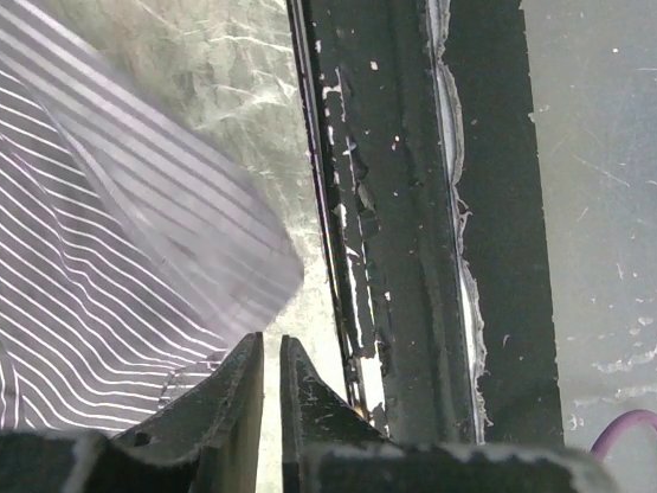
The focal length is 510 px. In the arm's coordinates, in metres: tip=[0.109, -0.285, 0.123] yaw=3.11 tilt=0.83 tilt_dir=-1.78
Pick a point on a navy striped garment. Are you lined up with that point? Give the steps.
Navy striped garment: pixel (42, 251)
Going straight down, the gripper lands at: (240, 305)
Error right in the image: about -0.093 m
Error up in the image: about 0.026 m
Image right, in the arm's axes = (cos(yaw), sin(yaw)) = (cos(3.11), sin(3.11)) = (-1.000, 0.032)
Image up, in the arm's axes = (-sin(yaw), cos(yaw)) = (-0.032, -1.000)
Move = error right * image right + error up * image up = -0.093 * (-1.000, 0.032) + 0.026 * (-0.032, -1.000) = (0.092, -0.029) m
Target = tip + move = (0.109, -0.285) + (0.092, -0.029) = (0.201, -0.314) m
Distance to move = sqrt(0.092^2 + (-0.029)^2) = 0.096 m
Lined up (within 0.02 m)? 0.096 >= 0.02, so no
